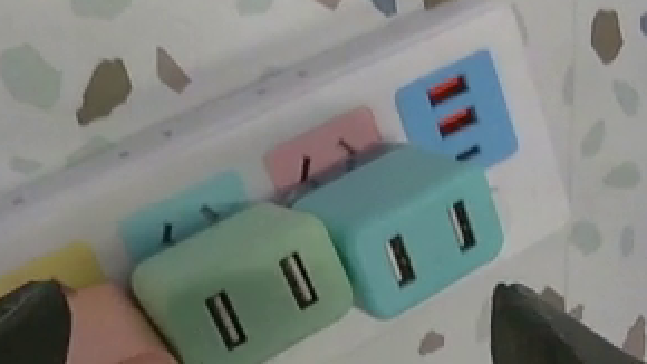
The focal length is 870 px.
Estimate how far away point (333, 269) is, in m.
0.192
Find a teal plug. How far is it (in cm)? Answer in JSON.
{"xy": [411, 217], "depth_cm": 19.9}
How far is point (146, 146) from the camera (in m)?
0.231
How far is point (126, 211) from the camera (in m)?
0.217
